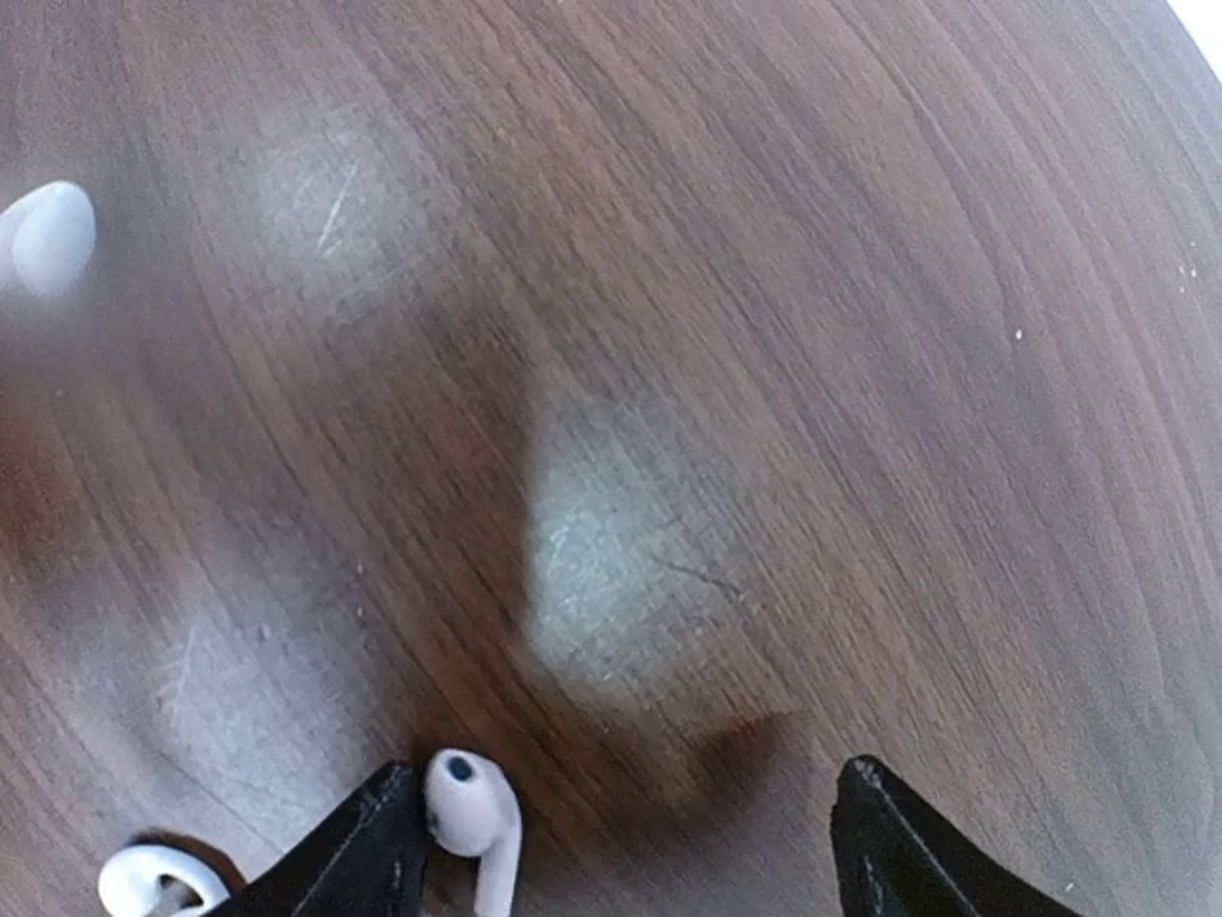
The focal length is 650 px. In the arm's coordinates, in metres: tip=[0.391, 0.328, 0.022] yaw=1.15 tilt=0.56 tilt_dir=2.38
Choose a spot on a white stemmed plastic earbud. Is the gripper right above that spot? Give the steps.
White stemmed plastic earbud: pixel (468, 793)
Where the gripper would land: (619, 781)
Error right in the picture ~ -0.026 m
Error up in the picture ~ 0.002 m
Picture right, in the arm's axes = (cos(yaw), sin(yaw)) = (cos(1.15), sin(1.15)) = (0.408, 0.913)
Picture up, in the arm's axes = (-sin(yaw), cos(yaw)) = (-0.913, 0.408)
Move = error right * picture right + error up * picture up = -0.026 * (0.408, 0.913) + 0.002 * (-0.913, 0.408) = (-0.012, -0.023) m
New position = tip + move = (0.391, 0.328) + (-0.012, -0.023) = (0.379, 0.305) m
Distance to move = sqrt((-0.012)**2 + (-0.023)**2) = 0.026 m
Lined up (within 0.02 m)? 0.026 >= 0.02, so no
